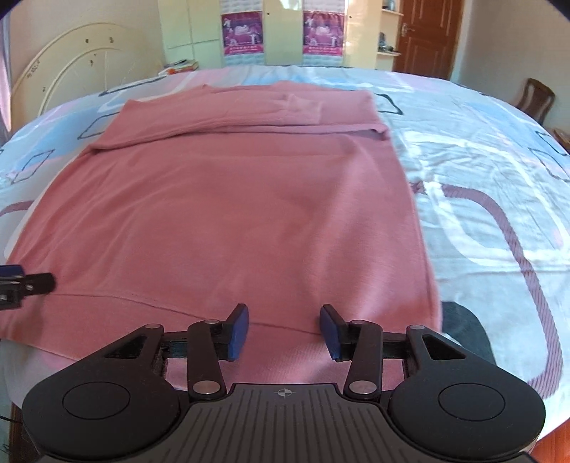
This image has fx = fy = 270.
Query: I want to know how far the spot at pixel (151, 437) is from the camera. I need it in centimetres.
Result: Close to 3.7 cm.
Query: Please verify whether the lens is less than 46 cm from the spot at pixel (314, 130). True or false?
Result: True.
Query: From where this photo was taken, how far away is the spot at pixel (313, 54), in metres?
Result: Looks like 2.137 m.
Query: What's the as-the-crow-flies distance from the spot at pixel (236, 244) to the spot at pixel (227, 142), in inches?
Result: Close to 7.2 in.
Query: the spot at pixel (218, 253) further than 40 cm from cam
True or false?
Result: False.
